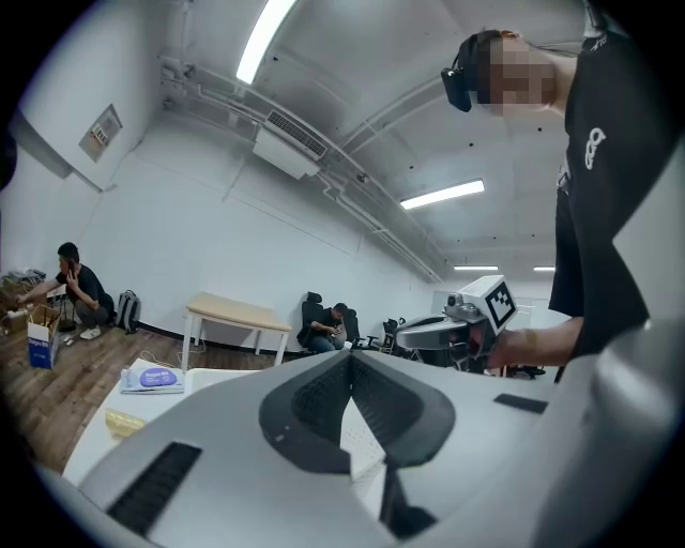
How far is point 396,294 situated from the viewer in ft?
14.848

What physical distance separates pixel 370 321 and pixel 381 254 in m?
1.712

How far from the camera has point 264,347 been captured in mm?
2287

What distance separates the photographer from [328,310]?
249.1 centimetres

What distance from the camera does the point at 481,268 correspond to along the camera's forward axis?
3548 mm

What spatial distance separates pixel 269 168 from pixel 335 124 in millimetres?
1263

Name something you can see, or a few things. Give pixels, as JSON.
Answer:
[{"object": "purple-labelled flat packet", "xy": [156, 376]}]

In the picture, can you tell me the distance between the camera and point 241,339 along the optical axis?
2078 millimetres

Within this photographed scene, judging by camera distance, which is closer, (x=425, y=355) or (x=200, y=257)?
(x=425, y=355)

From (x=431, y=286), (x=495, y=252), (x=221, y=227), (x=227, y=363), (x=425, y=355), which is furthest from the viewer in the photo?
(x=431, y=286)

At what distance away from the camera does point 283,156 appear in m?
1.953

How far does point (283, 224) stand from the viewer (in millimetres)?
2486

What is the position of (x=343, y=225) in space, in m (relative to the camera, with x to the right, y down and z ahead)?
(-0.069, -0.987, 3.267)

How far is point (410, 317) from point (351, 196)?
418.8cm

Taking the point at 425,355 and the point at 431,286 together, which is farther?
the point at 431,286

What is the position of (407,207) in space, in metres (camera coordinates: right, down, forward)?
(0.977, -1.060, 2.409)

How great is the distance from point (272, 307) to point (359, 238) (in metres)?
2.278

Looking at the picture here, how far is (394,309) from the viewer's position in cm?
447.2
